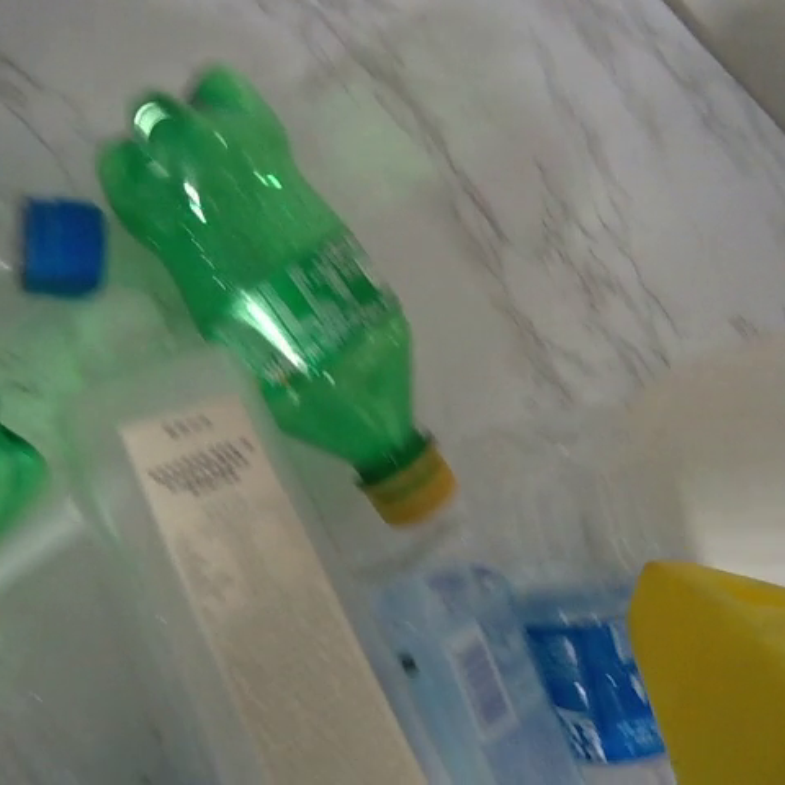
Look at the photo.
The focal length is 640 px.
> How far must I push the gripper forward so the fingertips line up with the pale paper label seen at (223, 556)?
Around 1.8 inches forward.
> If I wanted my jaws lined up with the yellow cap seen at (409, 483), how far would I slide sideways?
I'd say 1.3 inches to the right.
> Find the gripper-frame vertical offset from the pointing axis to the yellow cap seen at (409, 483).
It's 2.3 inches down.
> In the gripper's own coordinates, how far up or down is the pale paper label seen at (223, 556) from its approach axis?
Shift 1.5 inches down.
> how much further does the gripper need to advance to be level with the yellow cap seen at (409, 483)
About 4.0 inches, forward only.
